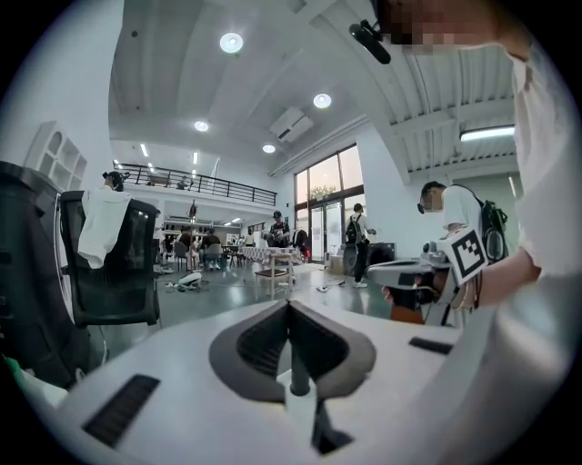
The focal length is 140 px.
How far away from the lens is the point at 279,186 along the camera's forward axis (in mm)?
6816

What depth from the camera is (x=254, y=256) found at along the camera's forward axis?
2.336 metres

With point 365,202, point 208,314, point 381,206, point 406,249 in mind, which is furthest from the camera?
point 365,202

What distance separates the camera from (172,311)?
116.2 centimetres

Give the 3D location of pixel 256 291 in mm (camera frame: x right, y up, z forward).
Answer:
(-503, -932, 1995)

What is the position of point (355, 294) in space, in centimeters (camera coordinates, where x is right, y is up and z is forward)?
(108.5, -104.2, 203.1)

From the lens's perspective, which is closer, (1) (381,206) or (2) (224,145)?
(1) (381,206)

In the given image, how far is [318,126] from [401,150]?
12.189 ft

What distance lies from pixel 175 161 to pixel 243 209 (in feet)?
11.718

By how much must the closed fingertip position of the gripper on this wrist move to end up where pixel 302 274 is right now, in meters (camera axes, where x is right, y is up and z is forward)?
(0.336, -1.093, 3.453)

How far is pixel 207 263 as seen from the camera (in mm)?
3459

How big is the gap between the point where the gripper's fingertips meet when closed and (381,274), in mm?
151

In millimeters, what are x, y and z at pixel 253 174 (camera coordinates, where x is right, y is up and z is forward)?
(-1749, 2773, 6247)

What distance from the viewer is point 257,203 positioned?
626.4 cm

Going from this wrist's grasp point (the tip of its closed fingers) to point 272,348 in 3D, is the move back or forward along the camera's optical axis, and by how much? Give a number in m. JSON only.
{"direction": "back", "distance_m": 0.031}

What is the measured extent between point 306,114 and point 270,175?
345.0 centimetres

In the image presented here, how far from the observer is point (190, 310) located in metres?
1.305

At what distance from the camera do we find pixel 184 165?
459.1 cm

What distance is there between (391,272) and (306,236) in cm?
519.2

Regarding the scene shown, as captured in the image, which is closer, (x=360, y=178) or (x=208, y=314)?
(x=208, y=314)

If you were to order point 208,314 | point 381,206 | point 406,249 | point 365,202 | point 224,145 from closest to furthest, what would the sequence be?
point 208,314
point 406,249
point 381,206
point 365,202
point 224,145

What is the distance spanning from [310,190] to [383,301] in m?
4.939

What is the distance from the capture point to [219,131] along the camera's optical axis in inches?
175.53

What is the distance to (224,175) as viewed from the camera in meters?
5.463

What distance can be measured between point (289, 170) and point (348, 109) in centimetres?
362.8

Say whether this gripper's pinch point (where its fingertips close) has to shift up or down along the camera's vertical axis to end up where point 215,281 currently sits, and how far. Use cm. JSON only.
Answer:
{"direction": "down", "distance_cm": 98.4}
